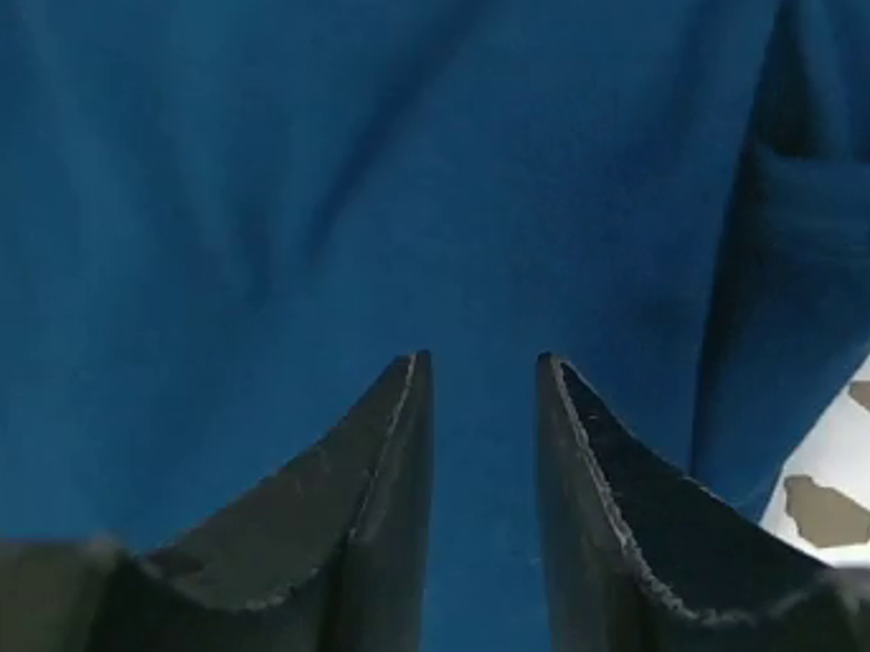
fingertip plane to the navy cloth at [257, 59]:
0.062 metres
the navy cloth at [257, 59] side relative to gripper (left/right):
Left
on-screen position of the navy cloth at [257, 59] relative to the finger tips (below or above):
Above
